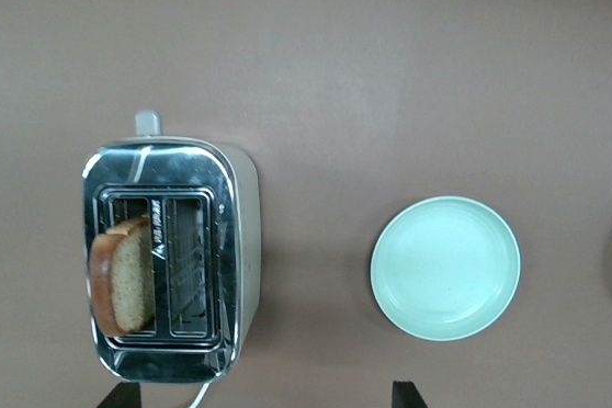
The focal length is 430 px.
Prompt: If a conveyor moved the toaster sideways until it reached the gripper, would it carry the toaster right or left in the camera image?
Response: Right.

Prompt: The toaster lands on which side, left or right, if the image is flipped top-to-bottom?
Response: Left.

